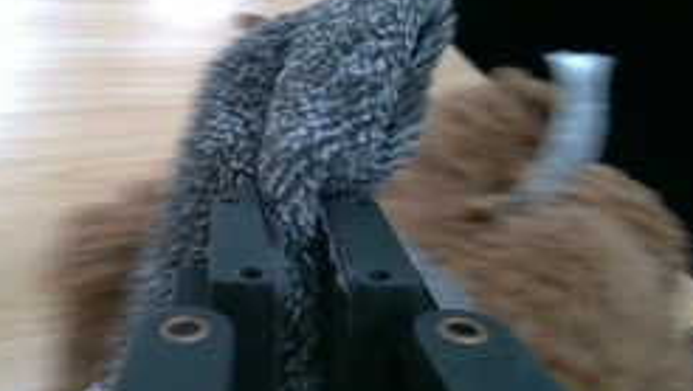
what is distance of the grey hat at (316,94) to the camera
114 mm.
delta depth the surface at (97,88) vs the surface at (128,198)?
48 mm.
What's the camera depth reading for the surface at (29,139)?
287 mm.
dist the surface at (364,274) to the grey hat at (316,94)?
42 mm.
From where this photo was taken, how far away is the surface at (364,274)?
85 mm.
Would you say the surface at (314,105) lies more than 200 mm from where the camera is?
No.
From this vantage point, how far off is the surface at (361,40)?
116 mm.
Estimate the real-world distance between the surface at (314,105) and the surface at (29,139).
232 mm.
